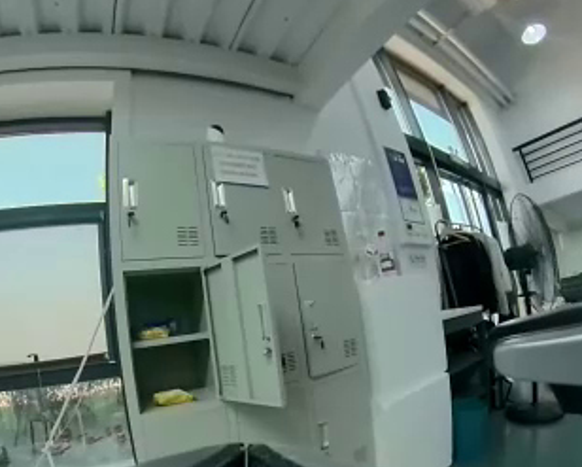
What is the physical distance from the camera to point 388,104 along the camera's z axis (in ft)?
8.88

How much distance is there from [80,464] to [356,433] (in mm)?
1435

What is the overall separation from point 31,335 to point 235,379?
3.782ft

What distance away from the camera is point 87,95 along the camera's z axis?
138.4 cm

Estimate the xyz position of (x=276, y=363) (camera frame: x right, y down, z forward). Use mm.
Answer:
(-28, 311, 635)

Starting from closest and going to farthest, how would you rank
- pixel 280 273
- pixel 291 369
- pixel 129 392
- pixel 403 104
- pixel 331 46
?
1. pixel 129 392
2. pixel 291 369
3. pixel 280 273
4. pixel 331 46
5. pixel 403 104

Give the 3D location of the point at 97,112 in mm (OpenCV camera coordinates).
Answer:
(-1152, -818, 1531)

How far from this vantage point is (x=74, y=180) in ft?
4.50

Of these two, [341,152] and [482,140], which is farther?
[482,140]

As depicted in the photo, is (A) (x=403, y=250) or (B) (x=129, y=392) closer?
(B) (x=129, y=392)

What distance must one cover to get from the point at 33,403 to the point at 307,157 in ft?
5.83

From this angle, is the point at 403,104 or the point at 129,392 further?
the point at 403,104

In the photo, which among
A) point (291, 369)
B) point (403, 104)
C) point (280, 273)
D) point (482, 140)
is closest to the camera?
point (291, 369)

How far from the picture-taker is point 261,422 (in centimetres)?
76.5

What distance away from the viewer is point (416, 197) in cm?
248.1

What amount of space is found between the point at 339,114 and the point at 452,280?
5.339 ft

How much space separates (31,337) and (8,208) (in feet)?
2.29

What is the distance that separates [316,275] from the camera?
106.7 centimetres

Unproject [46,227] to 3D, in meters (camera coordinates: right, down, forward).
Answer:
(-1.280, -0.098, 1.205)

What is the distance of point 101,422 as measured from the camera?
1.07 meters

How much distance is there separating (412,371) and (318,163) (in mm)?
991

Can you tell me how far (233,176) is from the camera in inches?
39.89

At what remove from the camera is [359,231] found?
1.30 m
